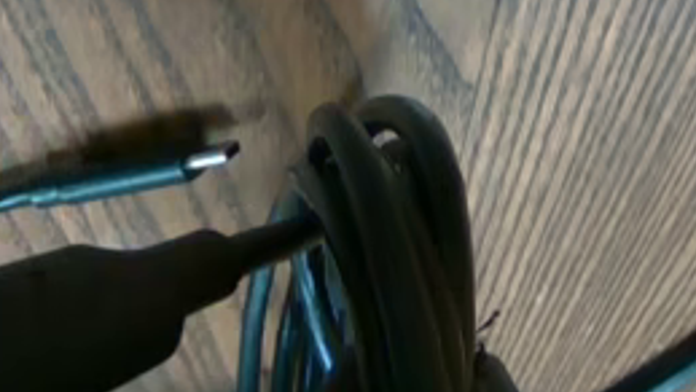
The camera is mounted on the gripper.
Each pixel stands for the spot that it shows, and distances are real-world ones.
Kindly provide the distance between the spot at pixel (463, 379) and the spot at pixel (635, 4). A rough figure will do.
82 millimetres.
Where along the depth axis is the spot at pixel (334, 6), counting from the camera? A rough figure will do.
135 millimetres.
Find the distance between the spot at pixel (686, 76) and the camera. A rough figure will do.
153 millimetres.
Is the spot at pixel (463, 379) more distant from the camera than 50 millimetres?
Yes.
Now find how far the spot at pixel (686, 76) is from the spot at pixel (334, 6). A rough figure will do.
67 millimetres.
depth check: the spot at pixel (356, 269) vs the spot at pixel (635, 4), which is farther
The spot at pixel (635, 4).
